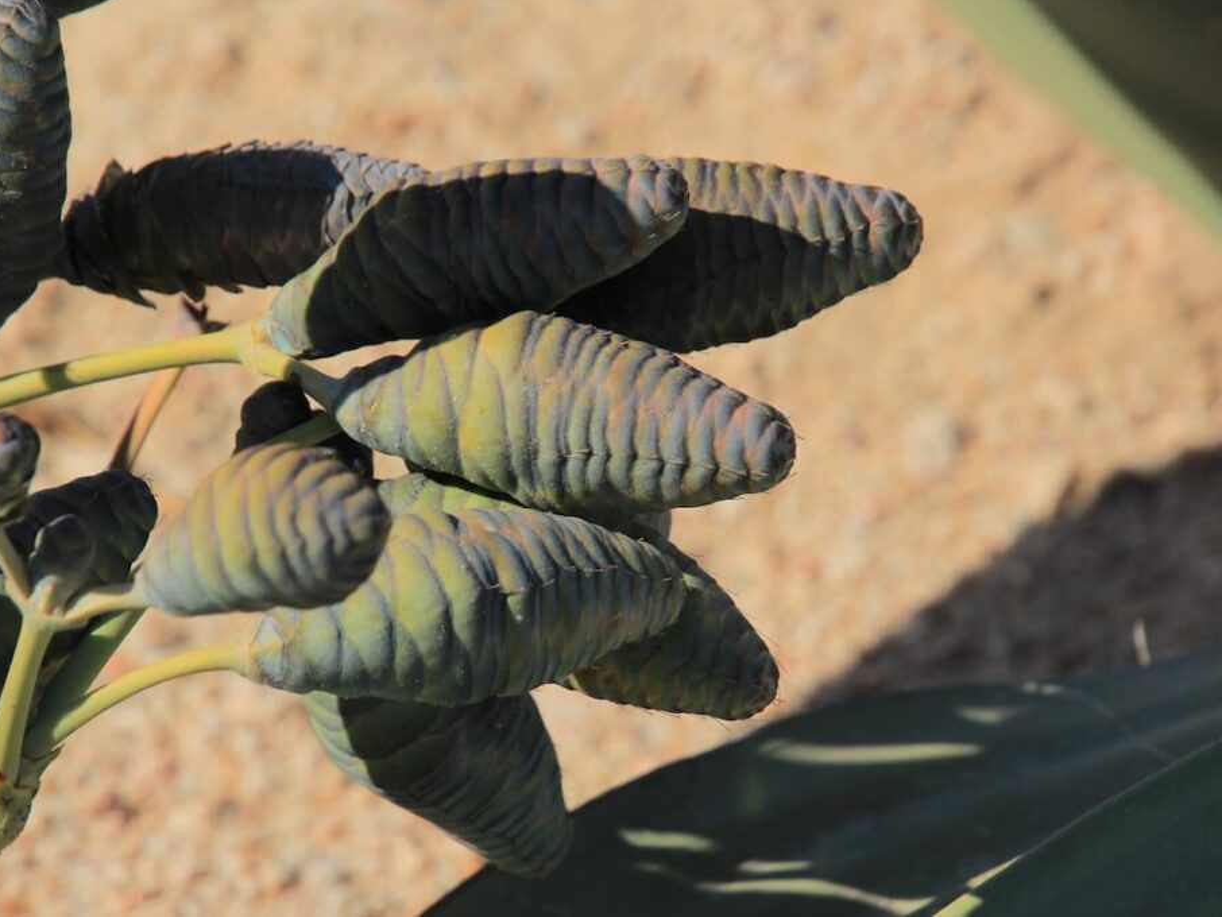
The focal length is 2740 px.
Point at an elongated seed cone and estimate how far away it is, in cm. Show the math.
Position in the image: (568, 420)
Edge pixels: (340, 387), (792, 449)
Span in pixels = √((792 - 340)² + (449 - 387)²) = 456 px
Real span ≈ 6.2 cm
Distance = focal length · real span / span in pixels = 2740 · 6.2 / 456 = 37.3 cm
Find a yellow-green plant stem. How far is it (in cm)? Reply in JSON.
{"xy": [107, 371], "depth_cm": 39.9}
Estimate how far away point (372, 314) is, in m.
0.395
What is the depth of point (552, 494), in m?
0.376
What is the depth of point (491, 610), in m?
0.361
